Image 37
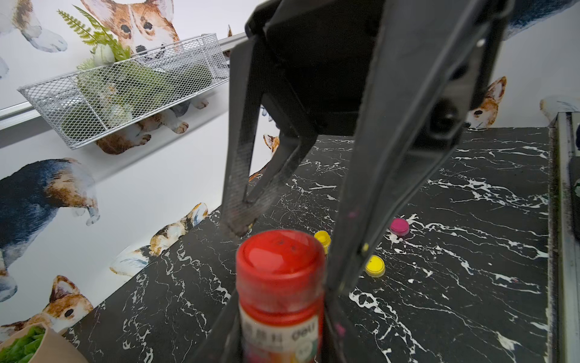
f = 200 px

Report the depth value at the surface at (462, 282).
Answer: Looking through the camera, the surface at (462, 282) is about 29.5 centimetres away.
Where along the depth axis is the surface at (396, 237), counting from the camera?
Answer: Looking through the camera, the surface at (396, 237) is about 38.6 centimetres away.
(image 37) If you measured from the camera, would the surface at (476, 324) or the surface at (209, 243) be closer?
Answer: Of the surface at (476, 324) and the surface at (209, 243), the camera is closer to the surface at (476, 324).
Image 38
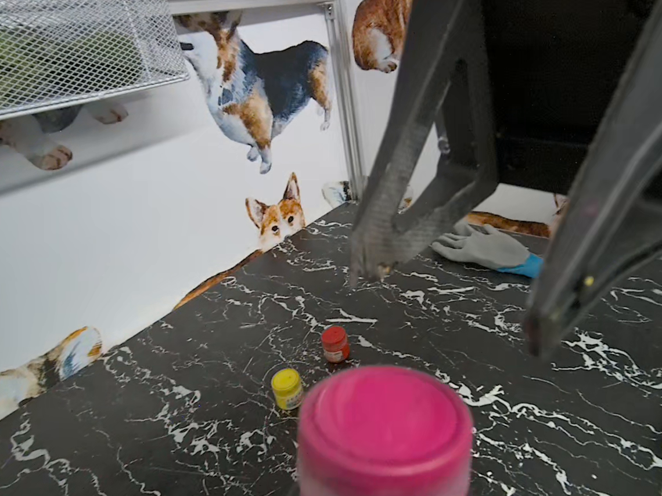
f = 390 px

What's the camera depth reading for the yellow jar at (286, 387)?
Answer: The yellow jar at (286, 387) lies at roughly 45.4 centimetres from the camera.
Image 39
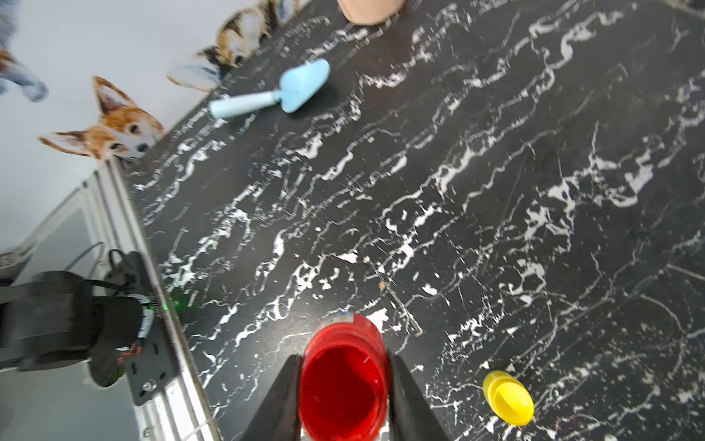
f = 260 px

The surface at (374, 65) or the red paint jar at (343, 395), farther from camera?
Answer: In this photo, of the surface at (374, 65) and the red paint jar at (343, 395), the more distant one is the surface at (374, 65).
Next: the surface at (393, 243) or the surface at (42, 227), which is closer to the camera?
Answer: Looking at the surface at (393, 243) and the surface at (42, 227), the camera sits closer to the surface at (393, 243).
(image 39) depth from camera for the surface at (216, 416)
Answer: The distance from the camera to the surface at (216, 416) is 31.0 centimetres.
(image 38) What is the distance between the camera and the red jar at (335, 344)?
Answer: Looking through the camera, the red jar at (335, 344) is about 50.5 centimetres away.
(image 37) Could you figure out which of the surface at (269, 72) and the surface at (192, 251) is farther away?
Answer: Of the pair the surface at (269, 72) and the surface at (192, 251), the one farther out is the surface at (192, 251).
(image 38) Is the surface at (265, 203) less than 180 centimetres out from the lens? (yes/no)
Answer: yes
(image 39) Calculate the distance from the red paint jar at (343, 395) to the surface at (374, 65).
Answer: The surface at (374, 65) lies at a distance from the red paint jar at (343, 395) of about 40.2 centimetres.
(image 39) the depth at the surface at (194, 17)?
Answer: Relative to the camera, the surface at (194, 17) sits at a depth of 41.8 centimetres.
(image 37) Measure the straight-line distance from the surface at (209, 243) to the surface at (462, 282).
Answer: A string stretched from the surface at (209, 243) to the surface at (462, 282) would measure 52.7 centimetres.
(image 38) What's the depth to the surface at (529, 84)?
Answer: The surface at (529, 84) sits 11.7 centimetres from the camera.
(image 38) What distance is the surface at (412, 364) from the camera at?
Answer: The depth at the surface at (412, 364) is 49.0 centimetres.
